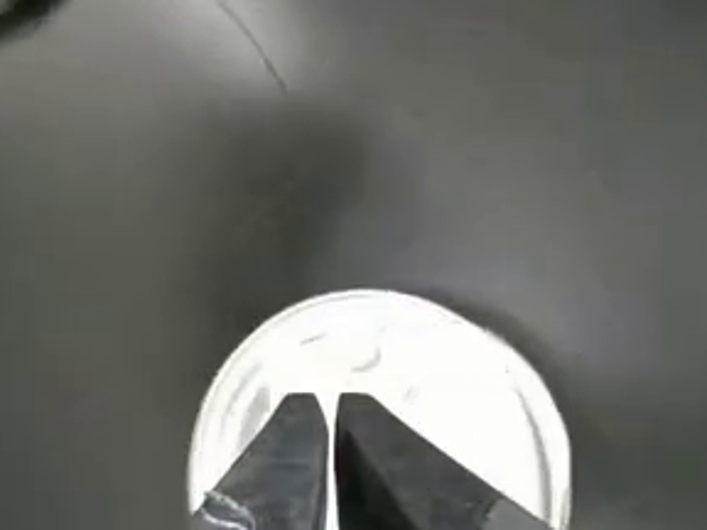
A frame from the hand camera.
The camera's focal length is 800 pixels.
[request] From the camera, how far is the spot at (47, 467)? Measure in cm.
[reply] The depth is 25.2 cm.
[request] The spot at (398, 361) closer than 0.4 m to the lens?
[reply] yes
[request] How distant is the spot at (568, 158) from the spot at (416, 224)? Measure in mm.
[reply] Roughly 42 mm in a straight line.
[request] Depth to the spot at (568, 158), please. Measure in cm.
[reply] Close to 20.9 cm.
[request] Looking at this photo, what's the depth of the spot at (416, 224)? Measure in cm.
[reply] Its depth is about 22.0 cm.
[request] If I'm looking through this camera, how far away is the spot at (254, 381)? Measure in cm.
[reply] That's 22.6 cm.
